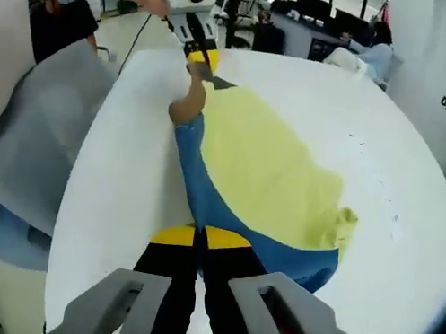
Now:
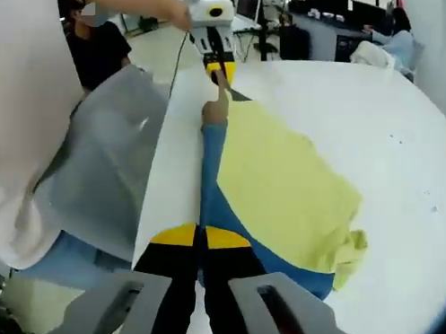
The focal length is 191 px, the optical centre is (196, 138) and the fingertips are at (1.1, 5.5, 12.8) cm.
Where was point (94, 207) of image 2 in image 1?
[31, 181]
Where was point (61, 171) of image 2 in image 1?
[1, 139]
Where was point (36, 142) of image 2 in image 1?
out of view
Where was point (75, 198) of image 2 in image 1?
[12, 170]
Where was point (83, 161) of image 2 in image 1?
[26, 132]
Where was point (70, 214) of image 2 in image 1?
[6, 185]
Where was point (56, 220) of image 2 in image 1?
out of view
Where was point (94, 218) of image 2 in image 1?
[30, 192]
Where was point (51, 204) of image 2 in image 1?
out of view
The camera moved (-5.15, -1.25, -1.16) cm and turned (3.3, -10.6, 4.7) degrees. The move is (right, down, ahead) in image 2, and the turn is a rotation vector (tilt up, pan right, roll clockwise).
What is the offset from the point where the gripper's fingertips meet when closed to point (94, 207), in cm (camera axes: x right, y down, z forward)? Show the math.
Match in image 1: (31, 181)
Lens distortion: too large to triangulate
Depth by eye ≈ 25.3 cm
Right of the camera ≈ -15.9 cm
Down from the camera ≈ 10.7 cm
From the fingertips = (right, down, depth) - fingertips = (-15.9, 10.7, 25.3) - (1.1, 5.5, 12.8) = (-17.0, 5.2, 12.5) cm
Between the fingers? no
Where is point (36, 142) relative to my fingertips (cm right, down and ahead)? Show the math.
Match in image 1: out of view, so can't triangulate
Depth by eye ≈ 19.8 cm
Right of the camera ≈ -22.5 cm
Down from the camera ≈ 0.5 cm
From the fingertips = (right, down, depth) - fingertips = (-22.5, 0.5, 19.8) - (1.1, 5.5, 12.8) = (-23.6, -5.0, 7.0) cm
Between the fingers? no
